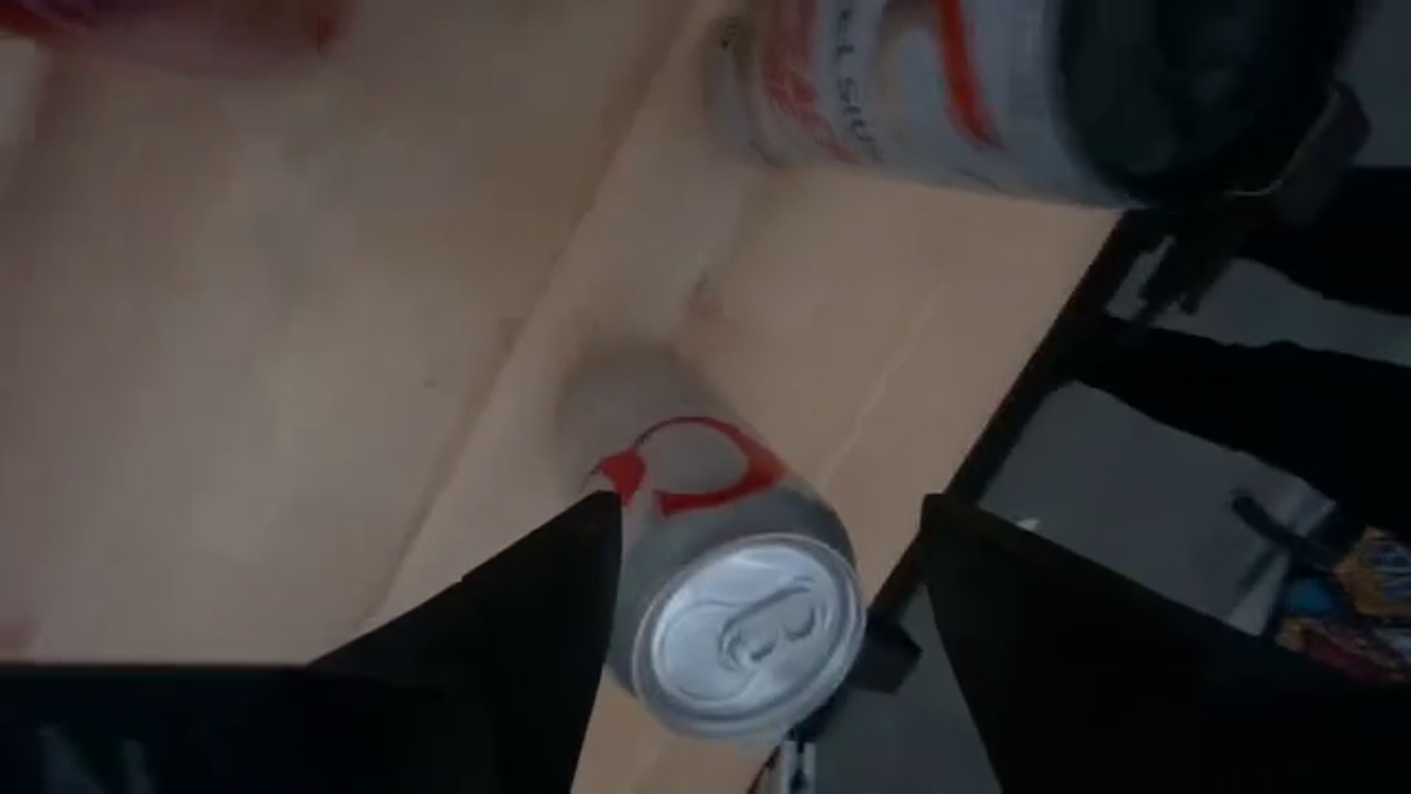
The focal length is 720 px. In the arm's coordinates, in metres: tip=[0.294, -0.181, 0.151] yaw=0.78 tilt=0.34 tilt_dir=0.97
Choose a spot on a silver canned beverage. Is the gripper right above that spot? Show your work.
Silver canned beverage: pixel (741, 607)
Going straight down, the gripper lands at: (595, 343)
Offset right in the image: about 0.008 m
Offset up in the image: about -0.036 m
Image right, in the arm's axes = (cos(yaw), sin(yaw)) = (cos(0.78), sin(0.78)) = (0.711, 0.703)
Image up, in the arm's axes = (-sin(yaw), cos(yaw)) = (-0.703, 0.711)
Move = offset right * image right + offset up * image up = 0.008 * (0.711, 0.703) + (-0.036) * (-0.703, 0.711) = (0.031, -0.020) m
New position = tip + move = (0.294, -0.181) + (0.031, -0.020) = (0.325, -0.201) m
Distance to move = sqrt(0.031^2 + (-0.020)^2) = 0.037 m
Lined up (within 0.02 m)? 0.037 >= 0.02, so no
